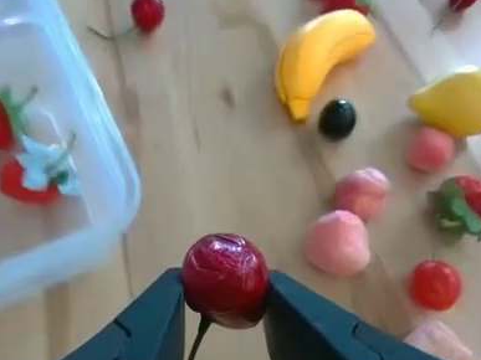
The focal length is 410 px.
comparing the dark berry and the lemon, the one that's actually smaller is the dark berry.
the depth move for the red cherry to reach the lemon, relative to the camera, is farther
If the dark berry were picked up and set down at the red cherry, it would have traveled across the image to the left.
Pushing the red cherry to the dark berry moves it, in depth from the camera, farther
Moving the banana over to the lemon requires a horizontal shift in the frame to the right.
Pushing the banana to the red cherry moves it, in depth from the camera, closer
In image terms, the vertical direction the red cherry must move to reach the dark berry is up.
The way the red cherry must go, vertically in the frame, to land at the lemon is up.
